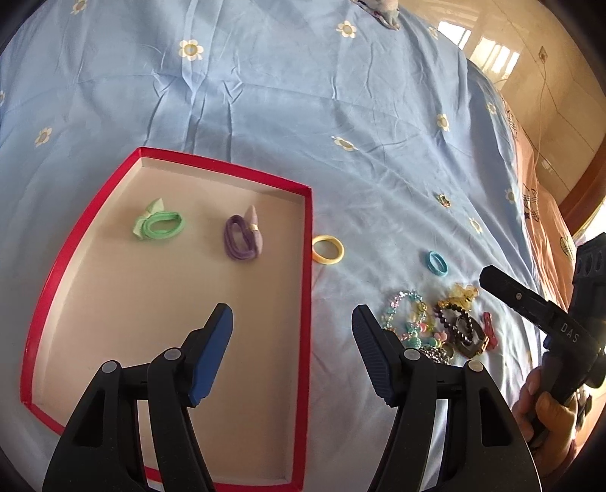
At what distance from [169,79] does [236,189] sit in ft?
0.870

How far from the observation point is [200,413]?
0.125 m

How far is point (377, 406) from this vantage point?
0.506ft

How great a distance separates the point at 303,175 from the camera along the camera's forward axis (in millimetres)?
291

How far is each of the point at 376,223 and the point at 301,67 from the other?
0.334m

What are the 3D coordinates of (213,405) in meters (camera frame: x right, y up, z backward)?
(-0.055, -0.111, -0.131)

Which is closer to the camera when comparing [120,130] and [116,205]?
[116,205]

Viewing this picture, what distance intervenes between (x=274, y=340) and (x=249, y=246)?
8.3cm

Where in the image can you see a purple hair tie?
[244,237]

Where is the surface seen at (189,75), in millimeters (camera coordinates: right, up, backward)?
(-171, 289, -281)

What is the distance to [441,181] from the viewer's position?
440 millimetres

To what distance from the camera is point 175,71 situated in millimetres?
269

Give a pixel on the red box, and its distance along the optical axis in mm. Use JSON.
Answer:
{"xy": [308, 288], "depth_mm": 185}

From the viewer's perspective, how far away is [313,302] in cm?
20.4

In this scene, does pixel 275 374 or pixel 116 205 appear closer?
pixel 275 374

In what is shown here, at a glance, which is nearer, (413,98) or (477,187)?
(413,98)

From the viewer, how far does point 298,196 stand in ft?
0.859

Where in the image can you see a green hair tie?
[161, 225]

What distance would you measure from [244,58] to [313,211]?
1.055 ft

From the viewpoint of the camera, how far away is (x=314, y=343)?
181 mm
